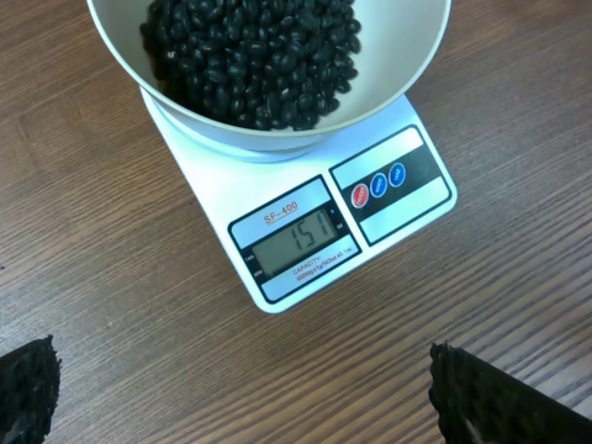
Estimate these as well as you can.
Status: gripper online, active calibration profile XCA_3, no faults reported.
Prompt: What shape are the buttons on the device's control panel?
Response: The buttons are round.

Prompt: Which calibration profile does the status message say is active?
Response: The active calibration profile is XCA_3.

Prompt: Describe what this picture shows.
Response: A pale bowl of shiny black beans sits on a white digital scale on a brown wood-grain surface, with dark gripper fingers at the lower corners.

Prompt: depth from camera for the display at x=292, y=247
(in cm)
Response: 24.5

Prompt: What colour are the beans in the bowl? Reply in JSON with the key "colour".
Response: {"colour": "black"}

